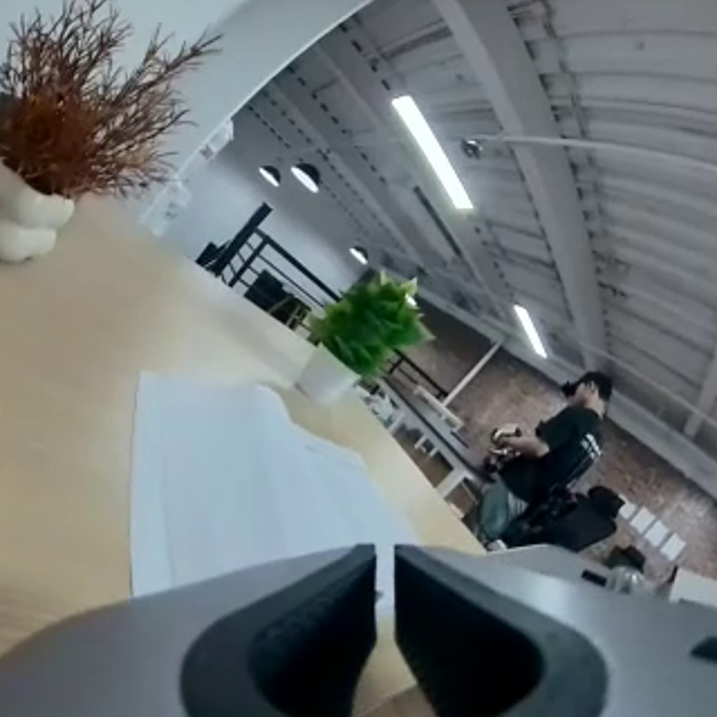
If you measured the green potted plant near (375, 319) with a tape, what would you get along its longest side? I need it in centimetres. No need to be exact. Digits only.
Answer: 27
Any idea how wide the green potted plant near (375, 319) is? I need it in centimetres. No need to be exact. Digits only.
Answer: 16
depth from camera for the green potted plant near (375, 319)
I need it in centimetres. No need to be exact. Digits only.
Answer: 59
